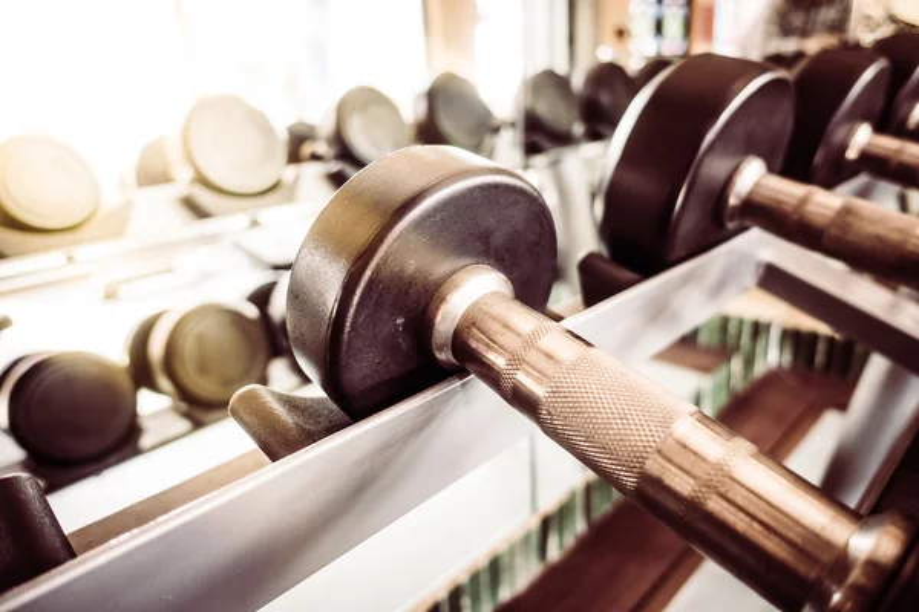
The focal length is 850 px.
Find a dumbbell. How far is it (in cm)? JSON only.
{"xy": [201, 352], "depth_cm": 92.3}
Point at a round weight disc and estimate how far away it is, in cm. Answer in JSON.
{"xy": [408, 266], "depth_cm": 46.1}
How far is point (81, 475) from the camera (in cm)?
87.7
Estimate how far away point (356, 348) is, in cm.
45.9
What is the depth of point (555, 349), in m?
0.446
